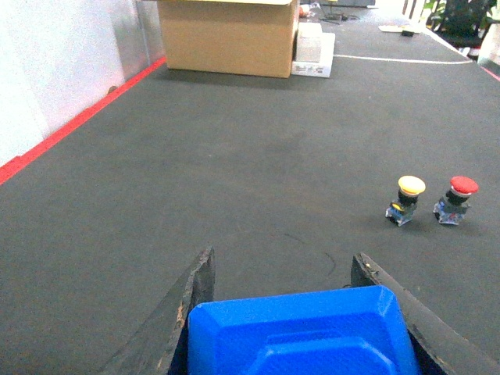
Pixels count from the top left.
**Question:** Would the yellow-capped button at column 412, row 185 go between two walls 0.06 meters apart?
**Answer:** Yes

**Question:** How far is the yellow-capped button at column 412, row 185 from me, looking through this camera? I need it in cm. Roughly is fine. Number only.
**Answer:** 48

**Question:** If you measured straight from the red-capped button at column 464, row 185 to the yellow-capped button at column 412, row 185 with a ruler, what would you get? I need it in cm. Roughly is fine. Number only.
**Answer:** 8

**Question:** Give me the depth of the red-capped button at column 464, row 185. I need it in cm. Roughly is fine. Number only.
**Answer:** 49

